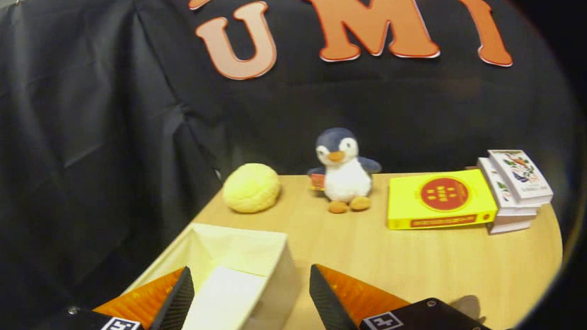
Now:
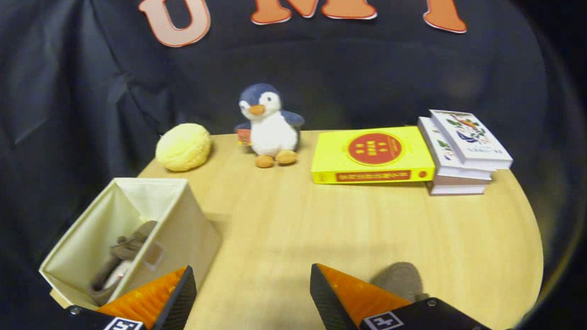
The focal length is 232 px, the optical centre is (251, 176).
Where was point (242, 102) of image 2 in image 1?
[321, 147]
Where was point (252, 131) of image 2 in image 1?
[326, 177]
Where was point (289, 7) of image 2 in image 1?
[358, 43]
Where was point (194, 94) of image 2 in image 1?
[254, 130]
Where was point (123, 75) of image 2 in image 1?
[179, 105]
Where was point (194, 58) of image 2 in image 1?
[257, 92]
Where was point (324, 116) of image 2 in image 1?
[392, 160]
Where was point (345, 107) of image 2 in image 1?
[409, 148]
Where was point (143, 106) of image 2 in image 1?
[199, 139]
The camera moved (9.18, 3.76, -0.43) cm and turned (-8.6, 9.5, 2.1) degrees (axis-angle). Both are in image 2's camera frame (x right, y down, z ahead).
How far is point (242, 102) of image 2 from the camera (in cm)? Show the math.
In image 1: (321, 147)
Lens distortion: too large to triangulate
Estimated depth ~ 52.8 cm
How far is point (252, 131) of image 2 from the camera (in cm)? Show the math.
In image 1: (326, 177)
Lens distortion: too large to triangulate
Estimated depth ~ 58.4 cm
